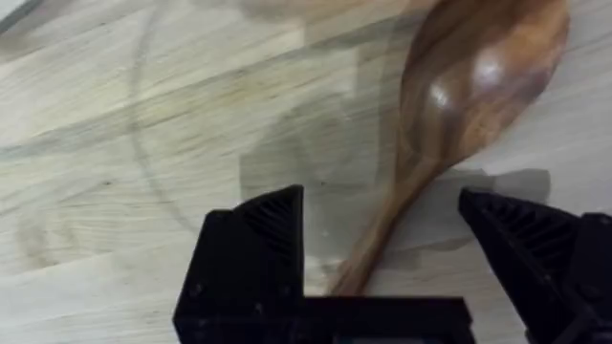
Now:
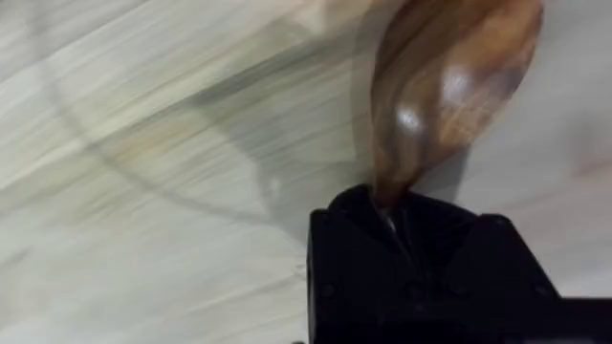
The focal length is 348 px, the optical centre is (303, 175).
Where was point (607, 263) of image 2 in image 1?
out of view
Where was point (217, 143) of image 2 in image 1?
[345, 88]
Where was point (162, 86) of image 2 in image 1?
[313, 22]
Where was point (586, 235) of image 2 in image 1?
out of view
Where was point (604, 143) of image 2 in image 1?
out of view
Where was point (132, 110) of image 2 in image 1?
[278, 41]
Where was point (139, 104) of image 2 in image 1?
[286, 36]
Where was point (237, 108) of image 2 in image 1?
[376, 55]
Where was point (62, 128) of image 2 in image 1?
[209, 48]
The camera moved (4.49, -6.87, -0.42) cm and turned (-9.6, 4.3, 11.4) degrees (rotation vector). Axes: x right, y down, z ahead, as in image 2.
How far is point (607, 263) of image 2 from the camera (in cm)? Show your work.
Same point in image 1: out of view, so can't triangulate
Depth by eye ≈ 24.6 cm
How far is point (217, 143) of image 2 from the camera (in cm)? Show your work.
Same point in image 1: (345, 88)
Lens distortion: small
Corrected for the turn = (345, 88) rotated by (9.6, -4.3, -11.4) degrees = (296, 19)
Disparity in y = 19 - 143 = -124 px
Pixels from centre = 19 - 175 = -156 px
Depth = (focal length × move down - pixels from centre × move ahead) / disparity = (348 × (-6.87) - (-156) × (-0.42)) / (-124) = (-2390.76 - 65.52) / (-124) = -2456.28 / (-124) = 19.8 cm
